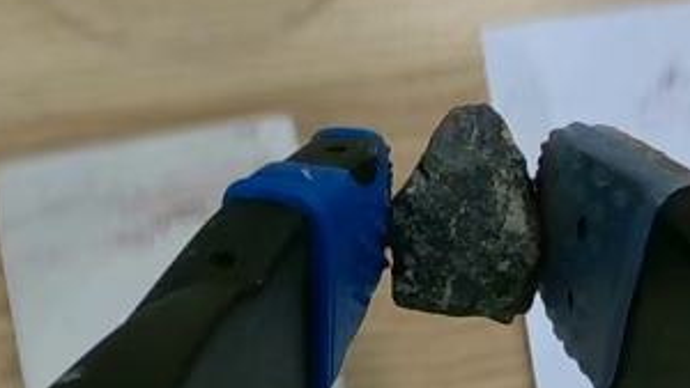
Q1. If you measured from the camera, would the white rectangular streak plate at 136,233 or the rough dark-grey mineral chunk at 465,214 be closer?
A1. It's the rough dark-grey mineral chunk.

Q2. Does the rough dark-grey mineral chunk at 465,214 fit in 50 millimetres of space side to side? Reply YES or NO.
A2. YES.

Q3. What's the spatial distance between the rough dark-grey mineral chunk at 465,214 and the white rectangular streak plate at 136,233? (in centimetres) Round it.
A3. Approximately 8 centimetres.

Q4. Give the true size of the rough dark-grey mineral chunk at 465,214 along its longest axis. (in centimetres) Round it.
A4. Roughly 3 centimetres at its longest.

